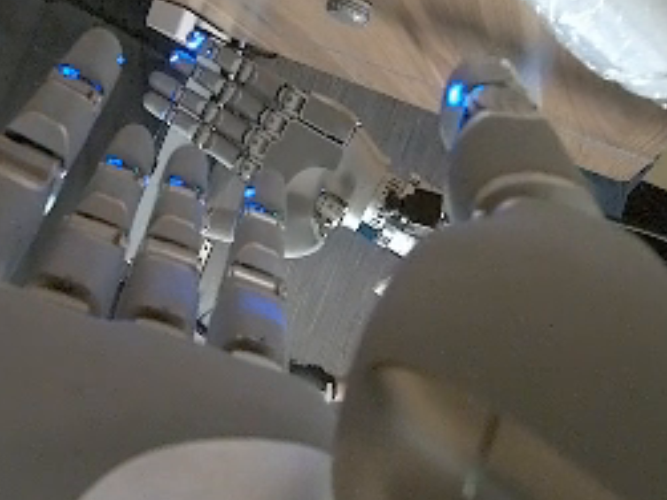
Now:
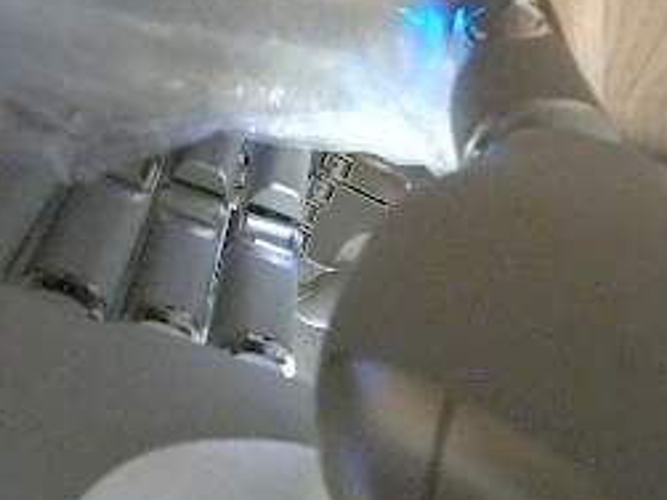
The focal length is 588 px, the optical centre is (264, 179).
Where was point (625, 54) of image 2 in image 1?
out of view
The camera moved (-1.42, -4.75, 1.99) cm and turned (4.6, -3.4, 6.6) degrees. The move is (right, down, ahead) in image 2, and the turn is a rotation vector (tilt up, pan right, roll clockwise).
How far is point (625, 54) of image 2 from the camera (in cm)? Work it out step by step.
In image 1: out of view, so can't triangulate
Depth ≈ 23.8 cm
